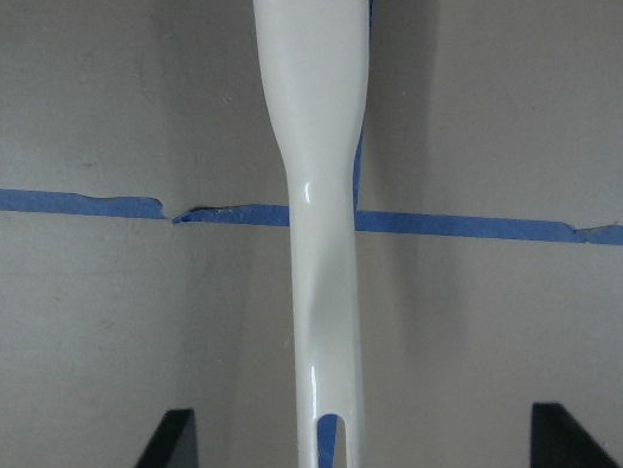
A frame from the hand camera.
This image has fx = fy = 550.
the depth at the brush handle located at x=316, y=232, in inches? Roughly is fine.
7

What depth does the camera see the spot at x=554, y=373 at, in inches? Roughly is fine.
11

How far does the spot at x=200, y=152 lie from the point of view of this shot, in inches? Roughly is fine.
10

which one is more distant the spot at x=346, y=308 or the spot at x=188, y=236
spot at x=188, y=236

